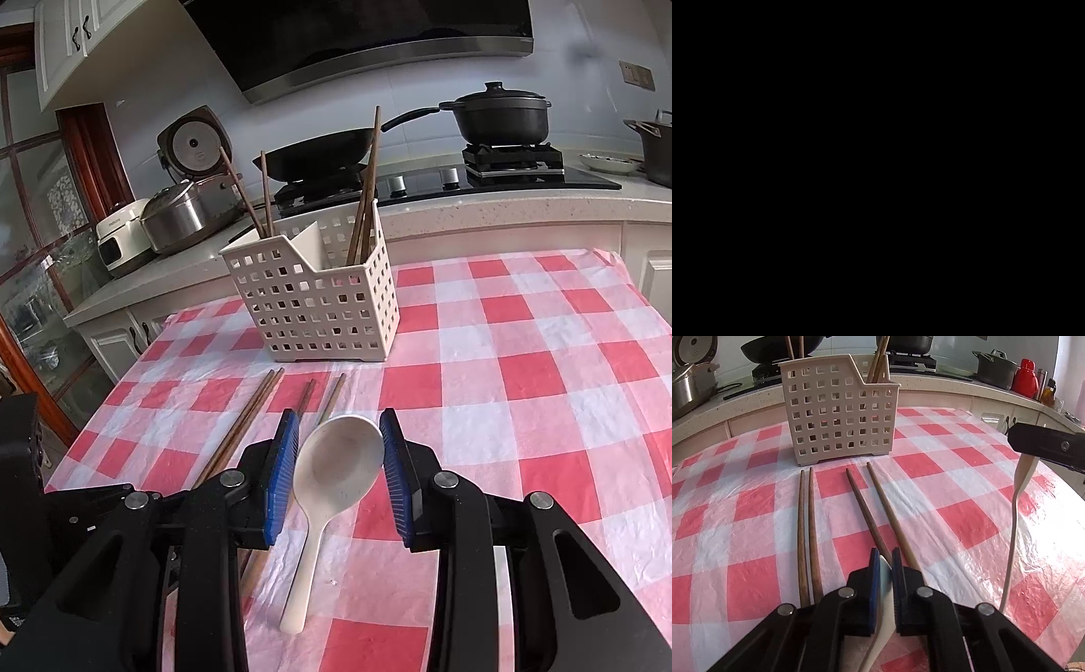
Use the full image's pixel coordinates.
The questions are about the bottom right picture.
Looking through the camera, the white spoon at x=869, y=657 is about 10.4 cm away.
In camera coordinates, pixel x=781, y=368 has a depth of 16.7 cm.
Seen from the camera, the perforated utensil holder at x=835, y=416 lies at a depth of 23.1 cm.
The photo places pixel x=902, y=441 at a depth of 33.0 cm.
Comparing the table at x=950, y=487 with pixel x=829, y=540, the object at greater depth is the table at x=950, y=487.
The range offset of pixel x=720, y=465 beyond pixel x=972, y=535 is 9.3 cm.
